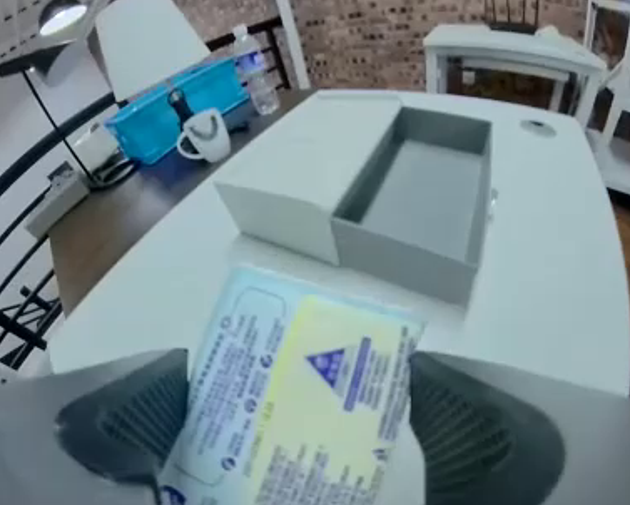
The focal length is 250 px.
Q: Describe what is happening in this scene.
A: A gripper with two dark ribbed fingers is holding a light blue and yellow printed packet over a white table. An open box with a grey interior sits on the table ahead of it. In the background there are a brick wall, white furniture and a darker desk with a few everyday items.
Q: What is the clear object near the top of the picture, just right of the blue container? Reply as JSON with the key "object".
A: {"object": "plastic bottle"}
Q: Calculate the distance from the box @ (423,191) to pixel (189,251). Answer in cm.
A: 31.7 cm.
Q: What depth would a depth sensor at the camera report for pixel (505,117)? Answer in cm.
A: 36.6 cm.
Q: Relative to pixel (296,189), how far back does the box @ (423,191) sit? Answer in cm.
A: 6.6 cm.
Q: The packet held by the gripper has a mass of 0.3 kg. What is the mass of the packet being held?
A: 0.3 kg
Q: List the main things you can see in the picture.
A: Packet, gripper fingers, open box, white table, mug, plastic bottle, blue bin, lamp
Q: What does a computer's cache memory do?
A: It keeps frequently used data close to the processor so it can be reached faster.
